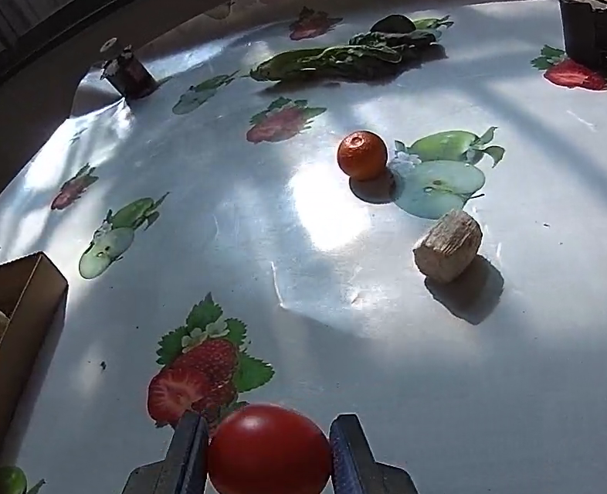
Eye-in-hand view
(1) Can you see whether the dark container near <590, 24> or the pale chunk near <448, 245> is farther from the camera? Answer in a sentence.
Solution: Between the pale chunk near <448, 245> and the dark container near <590, 24>, the one that lies farther from the camera is the dark container.
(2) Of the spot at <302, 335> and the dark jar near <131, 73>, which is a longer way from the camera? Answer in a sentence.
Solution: Between the spot at <302, 335> and the dark jar near <131, 73>, the one lying at greater depth is the dark jar near <131, 73>.
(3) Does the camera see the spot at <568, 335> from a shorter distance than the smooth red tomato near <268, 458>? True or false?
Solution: false
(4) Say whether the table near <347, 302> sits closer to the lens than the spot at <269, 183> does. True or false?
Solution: true
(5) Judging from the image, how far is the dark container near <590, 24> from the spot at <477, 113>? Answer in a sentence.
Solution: The dark container near <590, 24> and the spot at <477, 113> are 5.4 inches apart.
